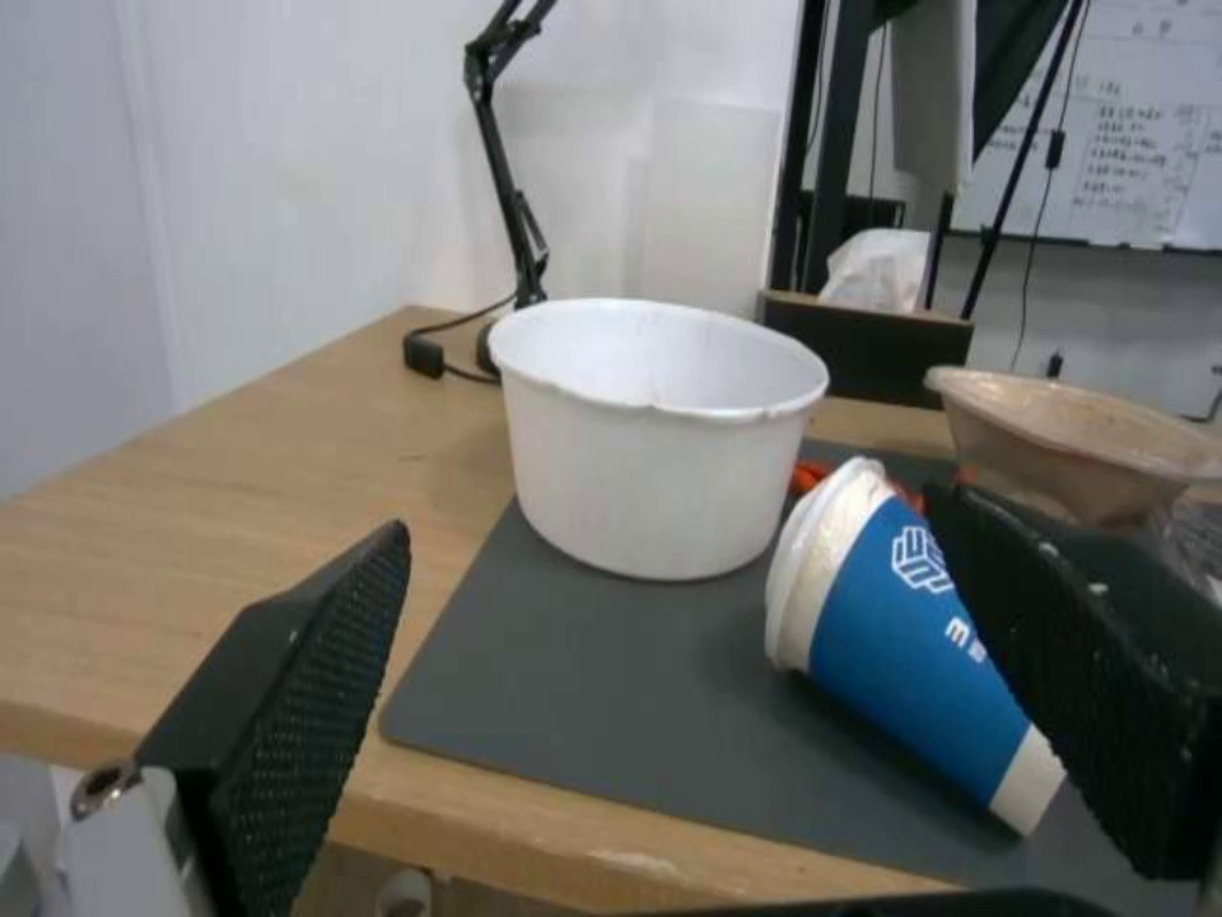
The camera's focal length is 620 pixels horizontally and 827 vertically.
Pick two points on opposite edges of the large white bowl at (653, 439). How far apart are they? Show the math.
Physical size: about 17.6 cm
Opposite edges: (507, 407), (790, 470)
Apparent size = sqrt((790 - 507)^2 + (470 - 407)^2) = 290 px
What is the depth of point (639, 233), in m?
0.804
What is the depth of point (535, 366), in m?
0.473
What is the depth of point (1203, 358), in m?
2.507
